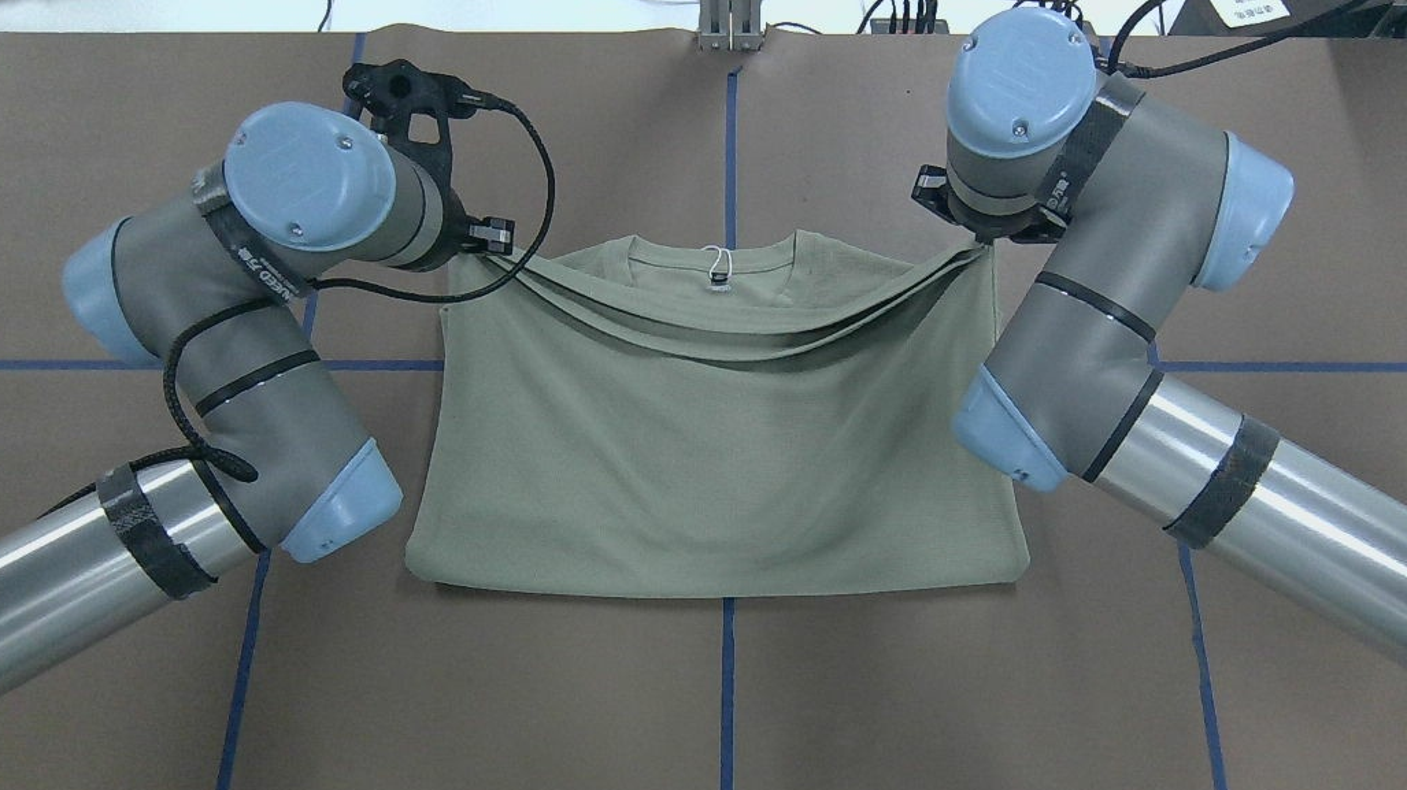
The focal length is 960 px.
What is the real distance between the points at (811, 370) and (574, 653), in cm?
33.1
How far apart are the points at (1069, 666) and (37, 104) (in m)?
1.16
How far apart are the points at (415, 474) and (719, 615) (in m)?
0.30
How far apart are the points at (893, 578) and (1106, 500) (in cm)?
21.0
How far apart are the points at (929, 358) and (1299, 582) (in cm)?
42.6
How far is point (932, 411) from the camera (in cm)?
86.5
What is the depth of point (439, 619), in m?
0.81
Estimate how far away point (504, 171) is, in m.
0.98
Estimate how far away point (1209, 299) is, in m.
0.93
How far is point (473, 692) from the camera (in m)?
0.79
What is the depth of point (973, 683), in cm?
79.5
